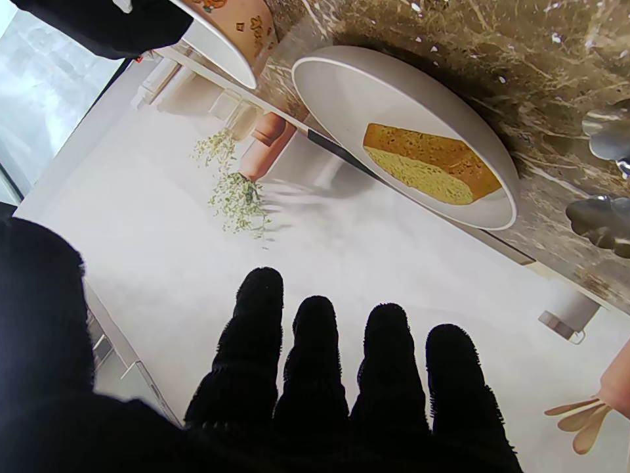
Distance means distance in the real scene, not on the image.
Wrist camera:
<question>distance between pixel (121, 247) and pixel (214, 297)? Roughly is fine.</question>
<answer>322mm.</answer>
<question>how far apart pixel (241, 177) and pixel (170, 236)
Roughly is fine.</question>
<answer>230mm.</answer>
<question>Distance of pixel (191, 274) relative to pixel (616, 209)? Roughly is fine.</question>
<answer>752mm.</answer>
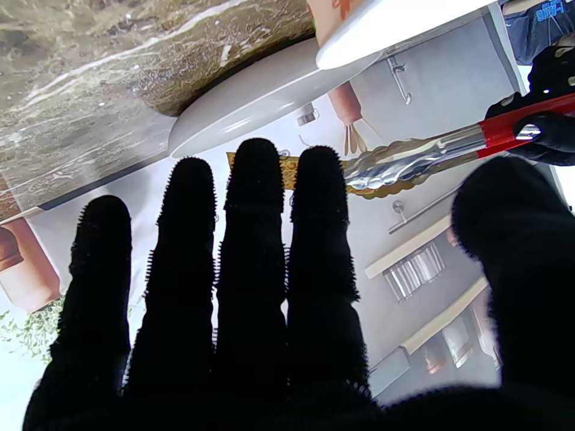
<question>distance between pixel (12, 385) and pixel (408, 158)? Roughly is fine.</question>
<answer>707mm.</answer>
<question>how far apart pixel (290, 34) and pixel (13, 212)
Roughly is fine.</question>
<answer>440mm.</answer>
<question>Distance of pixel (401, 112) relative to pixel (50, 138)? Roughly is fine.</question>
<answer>816mm.</answer>
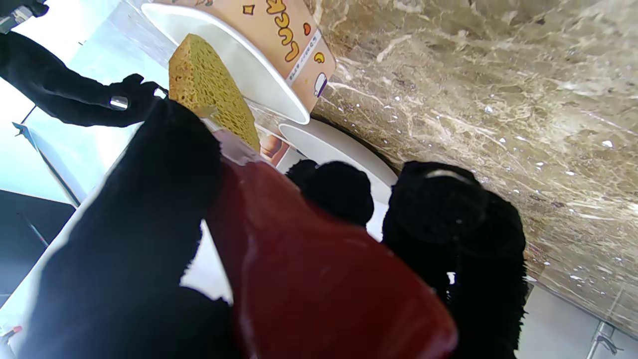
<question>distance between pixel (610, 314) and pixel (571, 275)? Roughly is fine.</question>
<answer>160mm.</answer>
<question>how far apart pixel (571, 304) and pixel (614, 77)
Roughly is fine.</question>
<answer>650mm.</answer>
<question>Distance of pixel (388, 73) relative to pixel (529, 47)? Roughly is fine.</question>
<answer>98mm.</answer>
